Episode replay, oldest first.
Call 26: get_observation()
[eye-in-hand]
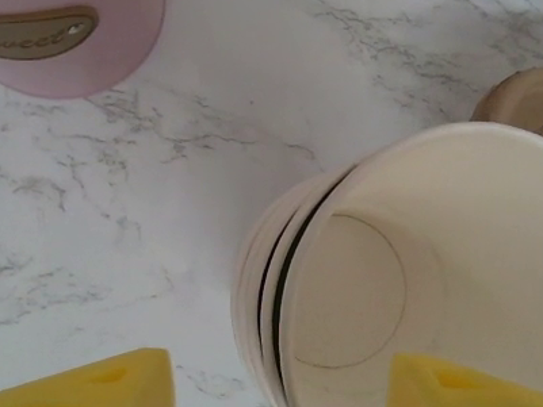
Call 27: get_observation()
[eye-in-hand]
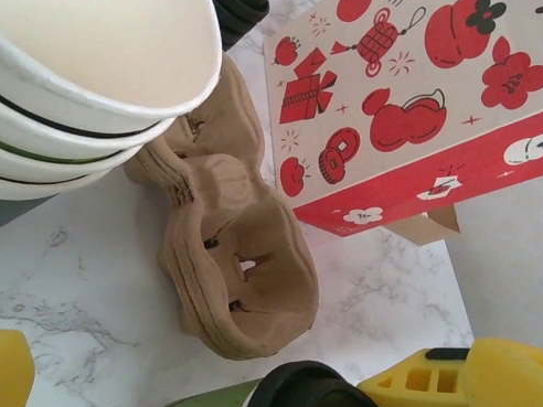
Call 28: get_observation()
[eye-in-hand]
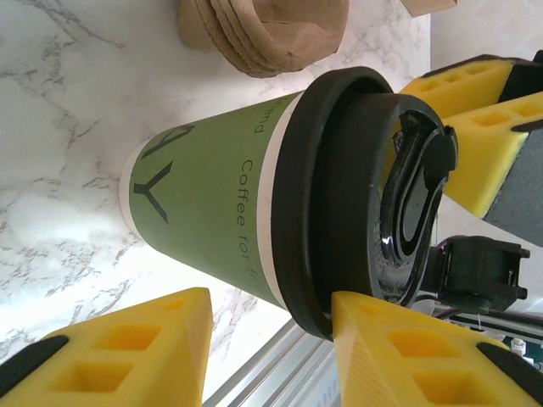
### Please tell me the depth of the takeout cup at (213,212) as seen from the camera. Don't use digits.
one hundred three millimetres

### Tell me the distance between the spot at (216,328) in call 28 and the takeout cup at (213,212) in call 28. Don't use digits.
one hundred thirty-four millimetres

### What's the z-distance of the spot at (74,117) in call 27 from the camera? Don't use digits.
one hundred millimetres

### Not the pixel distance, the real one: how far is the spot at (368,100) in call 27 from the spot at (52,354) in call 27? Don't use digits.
three hundred two millimetres

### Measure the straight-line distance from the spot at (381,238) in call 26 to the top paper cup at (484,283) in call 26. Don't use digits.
seventy millimetres

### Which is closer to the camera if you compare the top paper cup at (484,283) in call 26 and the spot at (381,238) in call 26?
the top paper cup at (484,283) in call 26

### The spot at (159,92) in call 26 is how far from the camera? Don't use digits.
two hundred seventy-five millimetres

